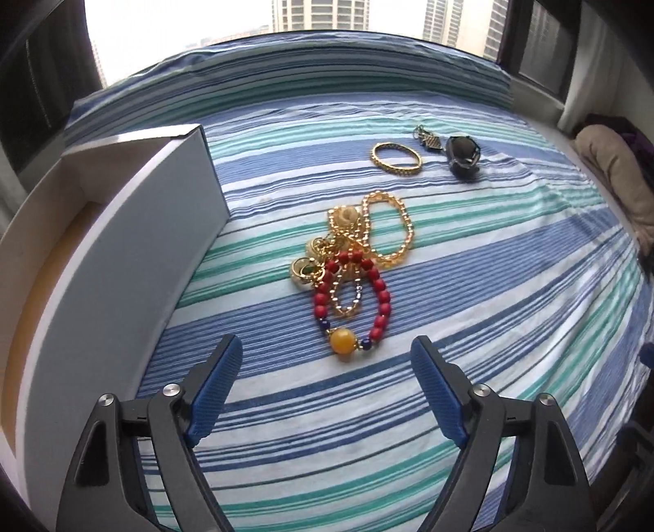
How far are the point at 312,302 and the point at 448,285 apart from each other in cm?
11.4

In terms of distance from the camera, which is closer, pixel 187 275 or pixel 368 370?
pixel 368 370

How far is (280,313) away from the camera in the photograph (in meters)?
0.182

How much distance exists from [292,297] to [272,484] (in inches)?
5.42

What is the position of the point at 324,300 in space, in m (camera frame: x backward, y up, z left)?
(-0.181, -0.021, 0.001)

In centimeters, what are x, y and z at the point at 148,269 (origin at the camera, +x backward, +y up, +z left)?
(-14.2, 0.1, 12.1)

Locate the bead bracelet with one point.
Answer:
(352, 303)

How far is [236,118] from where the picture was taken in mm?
361

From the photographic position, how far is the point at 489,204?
0.831 feet

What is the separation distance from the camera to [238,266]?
0.203 metres

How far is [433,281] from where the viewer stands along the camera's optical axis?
0.647 ft

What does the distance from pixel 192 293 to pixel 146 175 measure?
0.104m

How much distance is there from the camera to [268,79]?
1.239ft

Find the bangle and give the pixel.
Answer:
[395, 158]

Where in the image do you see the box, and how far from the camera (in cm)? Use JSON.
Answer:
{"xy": [123, 266], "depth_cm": 11.8}

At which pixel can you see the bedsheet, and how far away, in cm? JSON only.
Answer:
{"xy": [491, 287], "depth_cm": 19.3}

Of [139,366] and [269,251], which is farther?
[269,251]

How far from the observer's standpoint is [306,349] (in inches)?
6.60

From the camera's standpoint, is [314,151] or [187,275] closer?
[187,275]

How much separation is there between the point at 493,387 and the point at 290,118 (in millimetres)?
434

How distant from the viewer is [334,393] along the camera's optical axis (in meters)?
0.152
